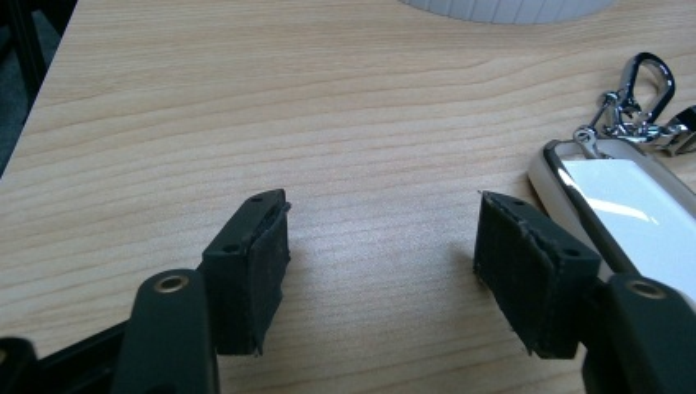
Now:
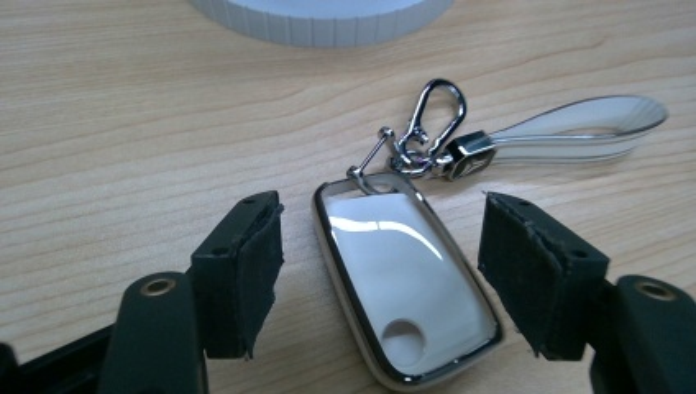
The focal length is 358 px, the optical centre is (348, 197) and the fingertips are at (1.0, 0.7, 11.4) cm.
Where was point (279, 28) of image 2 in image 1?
[463, 2]
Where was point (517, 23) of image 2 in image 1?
out of view
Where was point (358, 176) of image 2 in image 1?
[592, 136]
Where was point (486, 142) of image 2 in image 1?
out of view
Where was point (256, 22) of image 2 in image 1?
out of view
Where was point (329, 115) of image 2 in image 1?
[521, 85]
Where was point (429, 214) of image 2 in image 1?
[677, 184]
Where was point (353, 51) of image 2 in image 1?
[533, 29]
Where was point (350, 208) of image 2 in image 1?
[584, 169]
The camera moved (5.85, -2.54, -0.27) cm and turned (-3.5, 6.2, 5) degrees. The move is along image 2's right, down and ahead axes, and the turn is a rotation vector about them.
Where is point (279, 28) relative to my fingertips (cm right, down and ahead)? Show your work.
Match in image 1: (463, 2)
Lens distortion: small
Corrected for the turn = (463, 2) rotated by (3.5, -6.2, -5) degrees = (407, -30)
Parallax in x = 407 − 279 = 128 px
Pixels from centre = 407 − 348 = 59 px
Depth = (focal length × move right − pixels from centre × move ahead) ÷ parallax = (358 × 5.85 − 59 × (-0.27)) ÷ 128 = (2094.3 − (-15.93)) ÷ 128 = 2110.23 ÷ 128 = 16.5 cm
Right of the camera = (x − centre x) × depth ÷ focal length = (279 − 348) × 16.5 ÷ 358 = -3.2 cm
Down from the camera = (y − centre y) × depth ÷ focal length = (28 − 197) × 16.5 ÷ 358 = -7.8 cm
Offset = (right, down, depth) − fingertips = (-3.2, -7.8, 16.5) − (1.0, 0.7, 11.4) = (-4.2, -8.5, 5.1) cm
Is that point where the fingertips would close? no
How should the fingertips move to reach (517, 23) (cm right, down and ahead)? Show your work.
Match in image 1: out of view, so can't triangulate
Depth by eye ≈ 18.7 cm
Right of the camera ≈ 9.0 cm
Down from the camera ≈ -9.2 cm
Offset = (right, down, depth) − fingertips = (9.0, -9.2, 18.7) − (1.0, 0.7, 11.4) = (8.0, -9.9, 7.3) cm
Is that point where the fingertips would close? no
